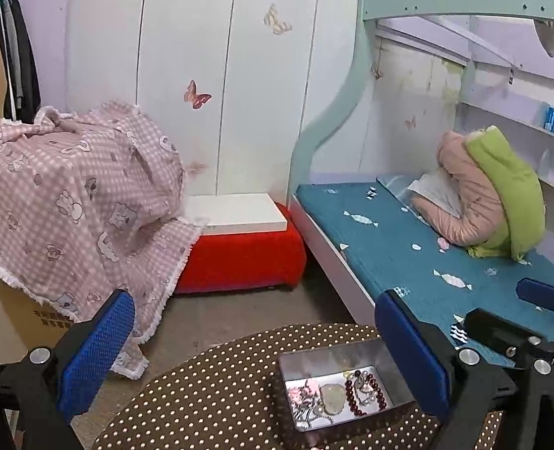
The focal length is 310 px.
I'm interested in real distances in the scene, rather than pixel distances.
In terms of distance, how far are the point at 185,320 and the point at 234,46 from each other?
1228mm

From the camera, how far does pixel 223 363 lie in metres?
0.349

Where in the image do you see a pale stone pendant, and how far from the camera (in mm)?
(332,399), 311 mm

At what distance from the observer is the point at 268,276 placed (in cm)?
139.9

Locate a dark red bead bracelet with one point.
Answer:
(368, 393)

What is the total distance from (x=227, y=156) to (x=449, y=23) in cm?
123.5

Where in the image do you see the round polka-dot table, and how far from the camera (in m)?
(195,423), 0.269 m

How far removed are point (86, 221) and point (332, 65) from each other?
128.3 centimetres

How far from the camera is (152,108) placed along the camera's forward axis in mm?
1200

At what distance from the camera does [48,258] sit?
0.609 metres

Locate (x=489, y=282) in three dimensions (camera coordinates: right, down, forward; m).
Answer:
(0.860, 0.244, 0.993)

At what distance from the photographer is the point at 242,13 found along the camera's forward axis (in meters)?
1.096

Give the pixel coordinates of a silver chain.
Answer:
(306, 408)

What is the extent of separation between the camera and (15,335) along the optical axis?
0.737 m

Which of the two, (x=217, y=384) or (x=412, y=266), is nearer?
(x=217, y=384)

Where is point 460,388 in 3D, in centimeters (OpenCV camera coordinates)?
(5.0, 4.4, 6.2)

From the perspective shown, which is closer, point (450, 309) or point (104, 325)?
point (104, 325)

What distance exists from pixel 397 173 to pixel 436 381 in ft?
6.111

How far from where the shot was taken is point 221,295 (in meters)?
1.409

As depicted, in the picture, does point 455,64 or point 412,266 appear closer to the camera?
point 412,266

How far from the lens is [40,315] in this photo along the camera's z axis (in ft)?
2.387
